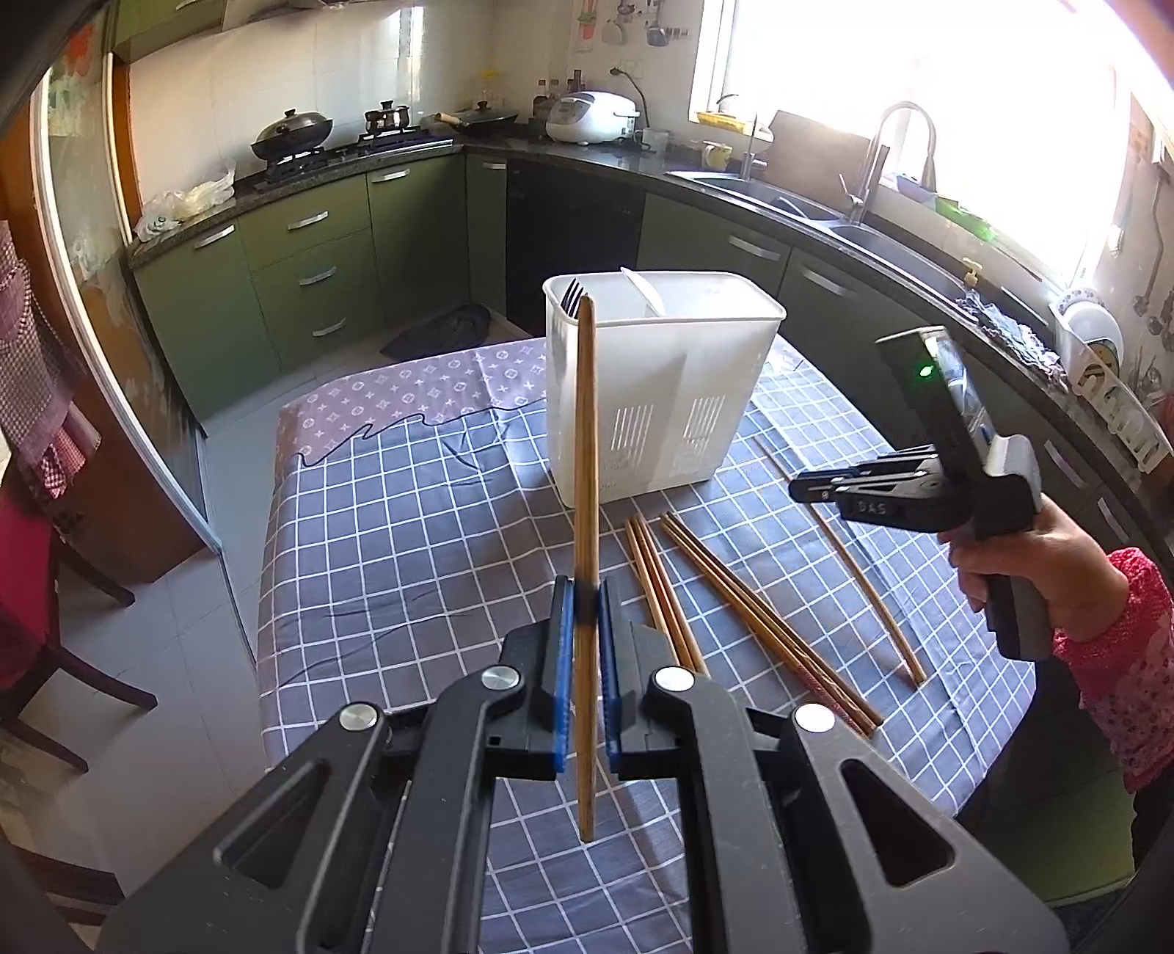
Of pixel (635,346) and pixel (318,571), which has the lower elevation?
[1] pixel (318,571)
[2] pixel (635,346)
[1] pixel (318,571)
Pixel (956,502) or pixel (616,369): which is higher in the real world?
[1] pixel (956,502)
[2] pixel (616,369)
[1] pixel (956,502)
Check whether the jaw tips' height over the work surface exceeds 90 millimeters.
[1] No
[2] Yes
[2] Yes
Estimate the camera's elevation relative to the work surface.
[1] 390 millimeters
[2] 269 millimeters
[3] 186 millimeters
[2] 269 millimeters
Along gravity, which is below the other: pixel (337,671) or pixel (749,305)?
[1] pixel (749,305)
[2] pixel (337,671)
[2] pixel (337,671)
